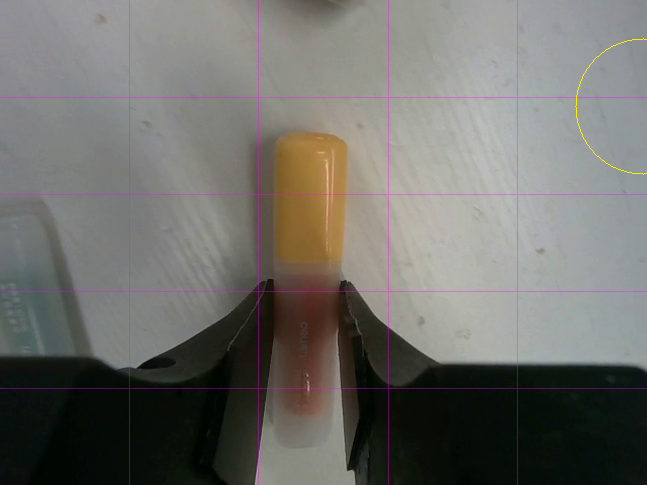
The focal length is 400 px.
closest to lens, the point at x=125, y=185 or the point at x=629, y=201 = point at x=125, y=185
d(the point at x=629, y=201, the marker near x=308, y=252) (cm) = 12.9
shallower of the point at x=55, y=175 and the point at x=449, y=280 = point at x=55, y=175
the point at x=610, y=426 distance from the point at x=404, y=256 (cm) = 12.0
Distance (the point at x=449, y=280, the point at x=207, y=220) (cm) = 9.4
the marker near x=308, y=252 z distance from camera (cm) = 13.1
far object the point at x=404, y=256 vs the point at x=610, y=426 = point at x=404, y=256
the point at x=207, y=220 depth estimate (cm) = 13.9
